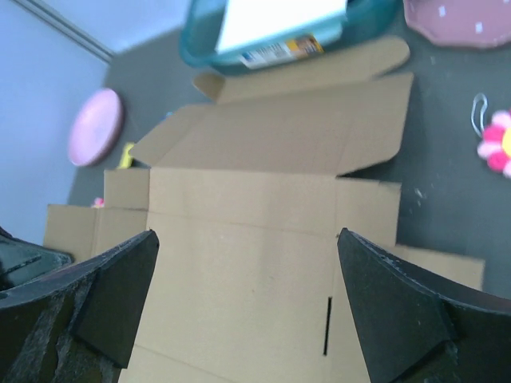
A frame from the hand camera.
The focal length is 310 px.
my fingertips and the cardboard located at [245, 203], less than 0.17 metres apart?
=> no
Tell me how much farther the gripper must advance to line up with the flower located at [493, 149]. Use meters.
=> 0.138 metres
Would lining up on the flower located at [493, 149] mean heading right?
=> yes
